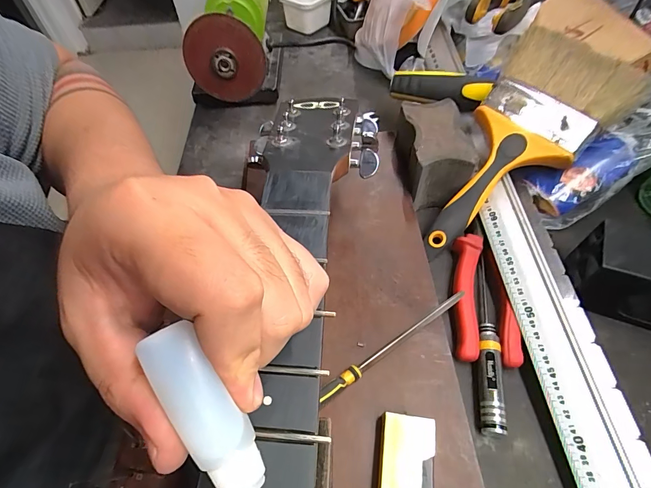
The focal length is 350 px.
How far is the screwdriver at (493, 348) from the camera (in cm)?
29.7
